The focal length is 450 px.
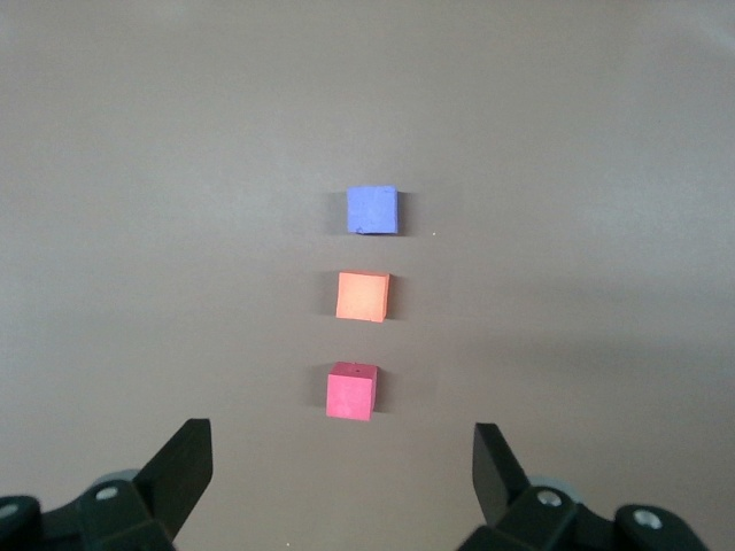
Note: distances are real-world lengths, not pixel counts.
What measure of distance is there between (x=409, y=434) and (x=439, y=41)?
1.809 ft

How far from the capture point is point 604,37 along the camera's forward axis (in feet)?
1.865

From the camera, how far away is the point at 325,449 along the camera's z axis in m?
0.672

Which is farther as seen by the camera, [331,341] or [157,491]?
[331,341]

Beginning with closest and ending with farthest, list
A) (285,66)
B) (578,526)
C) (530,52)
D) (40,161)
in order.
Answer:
(578,526), (530,52), (285,66), (40,161)

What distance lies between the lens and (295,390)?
0.668 meters

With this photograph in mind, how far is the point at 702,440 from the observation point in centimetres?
60.2

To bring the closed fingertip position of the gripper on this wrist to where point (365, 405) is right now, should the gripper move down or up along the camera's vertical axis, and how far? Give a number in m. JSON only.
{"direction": "down", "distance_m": 0.106}

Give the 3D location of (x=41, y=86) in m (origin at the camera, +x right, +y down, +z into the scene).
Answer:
(-0.497, -0.293, 0.667)

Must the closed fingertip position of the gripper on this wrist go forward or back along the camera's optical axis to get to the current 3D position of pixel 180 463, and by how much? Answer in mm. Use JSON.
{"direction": "back", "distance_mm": 39}

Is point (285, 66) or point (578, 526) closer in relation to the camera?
point (578, 526)

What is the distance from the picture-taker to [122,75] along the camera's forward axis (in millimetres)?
651

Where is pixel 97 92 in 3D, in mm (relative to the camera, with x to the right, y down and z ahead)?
(-409, -281, 658)

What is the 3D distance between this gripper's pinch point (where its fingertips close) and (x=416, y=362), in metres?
0.486

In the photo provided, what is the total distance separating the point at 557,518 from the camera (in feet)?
0.322

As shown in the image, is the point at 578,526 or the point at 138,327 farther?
the point at 138,327

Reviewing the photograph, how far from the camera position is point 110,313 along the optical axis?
69.1cm

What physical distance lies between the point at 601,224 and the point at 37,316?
860 mm

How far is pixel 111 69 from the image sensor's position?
652 millimetres

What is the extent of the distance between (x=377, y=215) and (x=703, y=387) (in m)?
0.497

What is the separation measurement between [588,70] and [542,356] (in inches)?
15.14

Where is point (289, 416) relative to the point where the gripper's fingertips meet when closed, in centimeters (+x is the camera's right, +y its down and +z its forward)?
(-11.3, 14.3, 50.9)

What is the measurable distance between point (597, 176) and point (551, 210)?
0.073 metres

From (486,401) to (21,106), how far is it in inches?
32.51

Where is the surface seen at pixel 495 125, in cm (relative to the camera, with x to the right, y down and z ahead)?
(16.7, -20.8, 59.6)

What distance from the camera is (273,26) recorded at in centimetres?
61.8

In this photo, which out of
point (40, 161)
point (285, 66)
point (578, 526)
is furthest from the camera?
point (40, 161)
